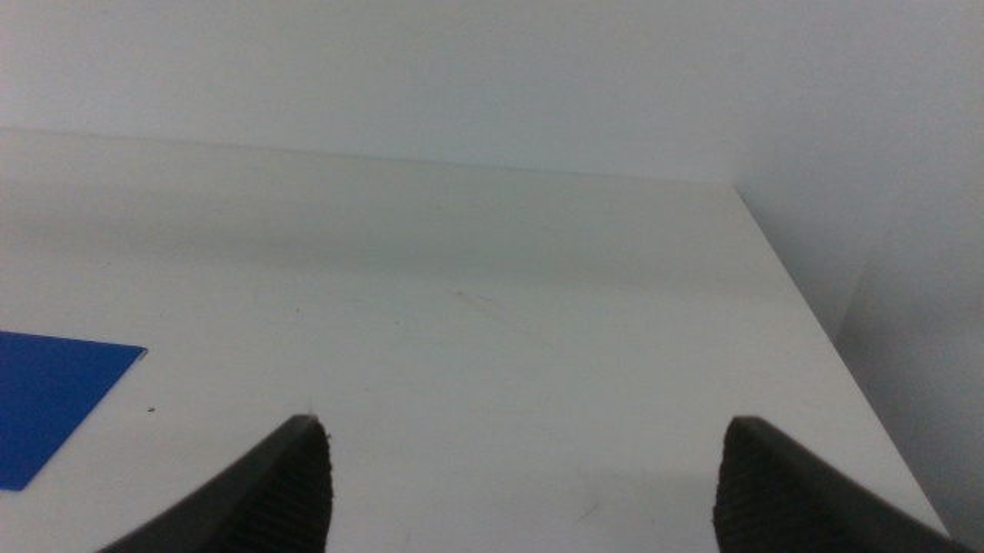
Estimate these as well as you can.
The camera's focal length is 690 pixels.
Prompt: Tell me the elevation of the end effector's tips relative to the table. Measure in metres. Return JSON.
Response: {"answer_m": 0.147}

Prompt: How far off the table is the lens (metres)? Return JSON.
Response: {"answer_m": 0.234}

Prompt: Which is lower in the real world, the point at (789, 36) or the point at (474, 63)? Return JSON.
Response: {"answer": "point at (474, 63)"}

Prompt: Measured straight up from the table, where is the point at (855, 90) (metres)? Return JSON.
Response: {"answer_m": 0.095}

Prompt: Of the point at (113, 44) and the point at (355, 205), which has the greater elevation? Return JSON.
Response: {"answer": "point at (113, 44)"}

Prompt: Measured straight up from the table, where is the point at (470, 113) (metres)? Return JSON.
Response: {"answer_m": 0.052}

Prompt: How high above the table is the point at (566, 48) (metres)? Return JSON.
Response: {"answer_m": 0.113}

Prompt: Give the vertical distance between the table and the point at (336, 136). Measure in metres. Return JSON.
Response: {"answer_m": 0.022}

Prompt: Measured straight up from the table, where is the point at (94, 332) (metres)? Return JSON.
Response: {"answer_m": 0.000}

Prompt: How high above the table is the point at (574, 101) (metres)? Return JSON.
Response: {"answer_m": 0.068}

